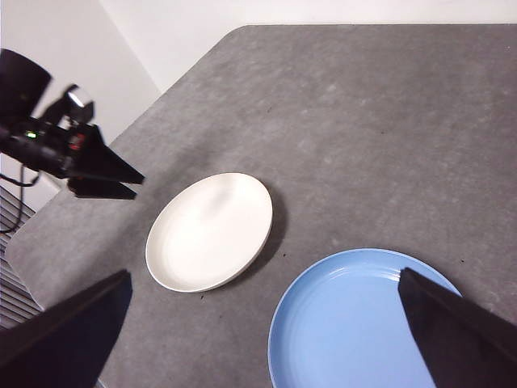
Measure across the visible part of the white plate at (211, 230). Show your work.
Real size: about 19.9 cm
Opposite edges: (159, 283), (260, 182)
Size in the image = sqrt((260 - 159)^2 + (283 - 182)^2) = 143 px
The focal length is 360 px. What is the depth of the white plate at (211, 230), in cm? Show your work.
Distance = focal length * real size / size in the image = 360 * 19.9 / 143 = 50.1 cm
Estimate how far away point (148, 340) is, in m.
0.467
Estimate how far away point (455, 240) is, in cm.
40.5
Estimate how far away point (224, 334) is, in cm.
43.4
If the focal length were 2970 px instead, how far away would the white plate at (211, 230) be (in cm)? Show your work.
Distance = focal length * real size / size in the image = 2970 * 19.9 / 143 = 413.3 cm
